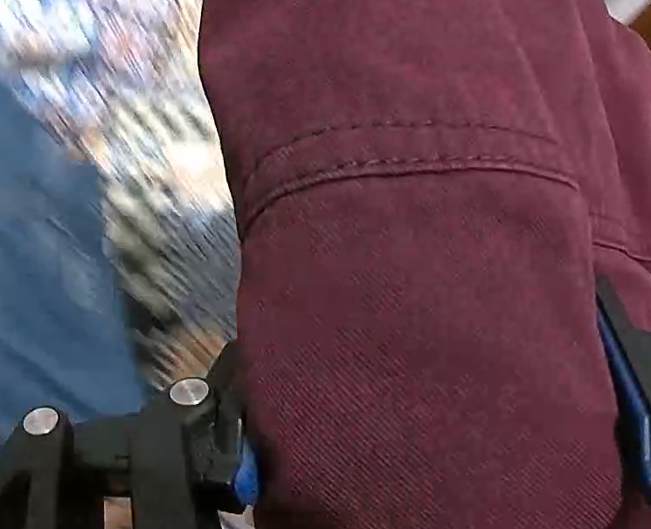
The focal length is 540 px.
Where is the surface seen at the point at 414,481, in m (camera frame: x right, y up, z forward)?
(0.011, -0.033, 0.075)

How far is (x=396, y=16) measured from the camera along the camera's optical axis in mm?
95

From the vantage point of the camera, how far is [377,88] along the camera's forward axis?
92mm

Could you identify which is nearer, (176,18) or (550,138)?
(550,138)

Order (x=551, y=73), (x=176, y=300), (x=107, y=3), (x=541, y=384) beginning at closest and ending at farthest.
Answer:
1. (x=541, y=384)
2. (x=551, y=73)
3. (x=176, y=300)
4. (x=107, y=3)

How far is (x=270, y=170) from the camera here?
3.78 inches

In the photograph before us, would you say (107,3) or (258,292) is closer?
(258,292)

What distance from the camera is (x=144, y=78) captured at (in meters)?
0.52

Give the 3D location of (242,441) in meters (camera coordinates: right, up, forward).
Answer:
(-0.015, -0.030, 0.085)

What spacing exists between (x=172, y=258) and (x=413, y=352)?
35.6 cm

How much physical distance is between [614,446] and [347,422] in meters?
0.04

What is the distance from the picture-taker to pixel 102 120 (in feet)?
1.49

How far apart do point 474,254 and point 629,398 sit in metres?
0.04

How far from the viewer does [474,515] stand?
0.07 m

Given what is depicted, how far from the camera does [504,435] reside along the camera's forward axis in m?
0.08

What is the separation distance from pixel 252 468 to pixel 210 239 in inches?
13.91

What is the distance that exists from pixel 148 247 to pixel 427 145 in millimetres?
357

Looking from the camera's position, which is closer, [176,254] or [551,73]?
[551,73]

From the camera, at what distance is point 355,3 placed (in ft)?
0.32

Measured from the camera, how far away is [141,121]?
46.9cm

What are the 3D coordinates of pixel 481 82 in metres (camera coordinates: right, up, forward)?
(0.029, 0.034, 0.092)

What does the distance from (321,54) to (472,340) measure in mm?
59

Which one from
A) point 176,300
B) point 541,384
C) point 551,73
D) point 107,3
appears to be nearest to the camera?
point 541,384
